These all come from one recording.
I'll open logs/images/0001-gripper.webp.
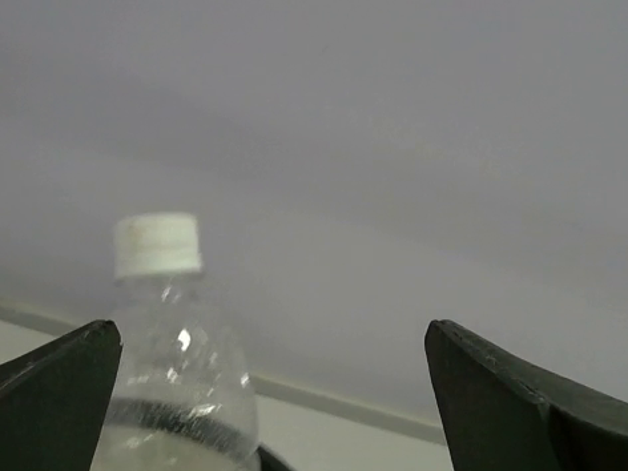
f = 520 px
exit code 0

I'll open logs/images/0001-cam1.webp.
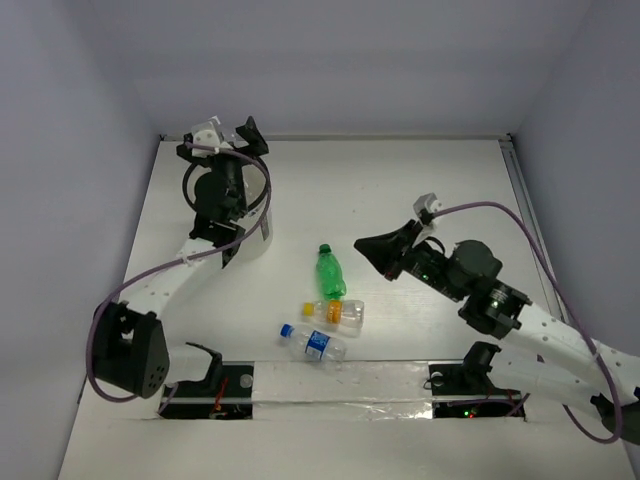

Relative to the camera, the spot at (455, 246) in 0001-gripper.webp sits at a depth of 518 mm.
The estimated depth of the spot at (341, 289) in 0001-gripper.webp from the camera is 550 mm.
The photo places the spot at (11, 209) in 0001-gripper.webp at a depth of 533 mm.
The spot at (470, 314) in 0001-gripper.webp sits 553 mm from the camera.
